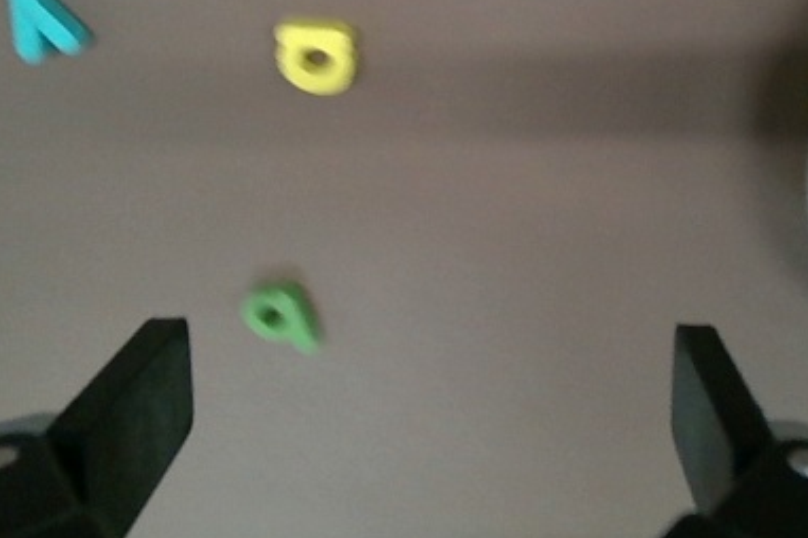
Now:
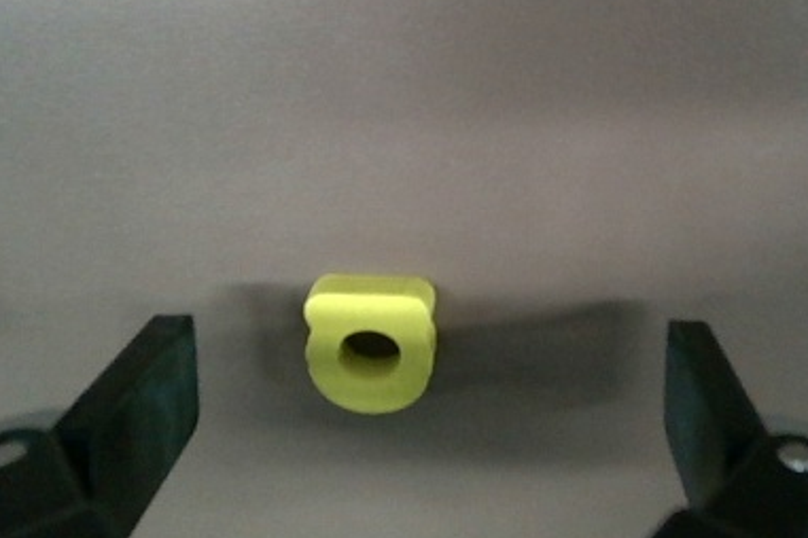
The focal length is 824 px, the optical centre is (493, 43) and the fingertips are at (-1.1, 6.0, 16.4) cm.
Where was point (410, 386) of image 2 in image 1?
[340, 81]
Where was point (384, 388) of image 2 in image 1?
[323, 80]
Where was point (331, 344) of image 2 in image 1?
[291, 52]
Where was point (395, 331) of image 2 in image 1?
[331, 50]
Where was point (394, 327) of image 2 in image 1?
[330, 48]
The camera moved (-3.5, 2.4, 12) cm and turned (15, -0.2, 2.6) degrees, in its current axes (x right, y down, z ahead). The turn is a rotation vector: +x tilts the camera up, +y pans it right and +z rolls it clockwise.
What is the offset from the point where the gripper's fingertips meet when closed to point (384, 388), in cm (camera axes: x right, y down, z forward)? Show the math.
Same point in image 1: (323, 80)
Lens distortion: small
With the camera's turn undone = (323, 80) rotated by (-15, 0.2, -2.6) degrees = (325, 312)
Shift in y = 312 - 388 = -76 px
Pixels from centre = 312 - 43 = 269 px
Depth = (focal length · move down - pixels from centre · move ahead) / shift = (824 · 2.4 - 269 · 12) / (-76) = (1977.6 - 3228) / (-76) = -1250.4 / (-76) = 16.5 cm
Right of the camera = (x - centre x) · depth / focal length = (384 - 493) · 16.5 / 824 = -2.2 cm
Down from the camera = (y - centre y) · depth / focal length = (388 - 43) · 16.5 / 824 = 6.9 cm
From the fingertips = (right, down, depth) - fingertips = (-2.2, 6.9, 16.5) - (-1.1, 6.0, 16.4) = (-1.1, 0.9, 0.1) cm
Would the fingertips close on that exact spot? yes
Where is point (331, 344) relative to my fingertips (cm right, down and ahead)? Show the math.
Same point in image 1: (291, 52)
Lens distortion: small
With the camera's turn undone = (291, 52) rotated by (-15, 0.2, -2.6) degrees = (292, 283)
Shift in y = 283 - 344 = -61 px
Pixels from centre = 283 - 43 = 240 px
Depth = (focal length · move down - pixels from centre · move ahead) / shift = (824 · 2.4 - 240 · 12) / (-61) = (1977.6 - 2880) / (-61) = -902.4 / (-61) = 14.8 cm
Right of the camera = (x - centre x) · depth / focal length = (331 - 493) · 14.8 / 824 = -2.9 cm
Down from the camera = (y - centre y) · depth / focal length = (344 - 43) · 14.8 / 824 = 5.4 cm
From the fingertips = (right, down, depth) - fingertips = (-2.9, 5.4, 14.8) - (-1.1, 6.0, 16.4) = (-1.8, -0.6, -1.6) cm
Would the fingertips close on that exact spot? yes
